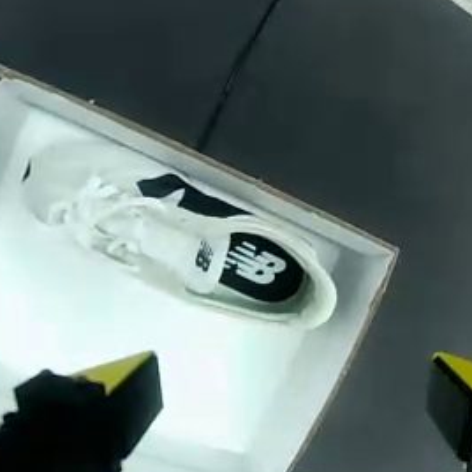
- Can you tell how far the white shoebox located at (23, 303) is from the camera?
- 31.0 cm
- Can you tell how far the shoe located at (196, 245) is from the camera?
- 27.6 cm
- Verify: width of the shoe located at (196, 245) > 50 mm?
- Yes
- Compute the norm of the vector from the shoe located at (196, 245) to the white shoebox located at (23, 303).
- 22.0 cm
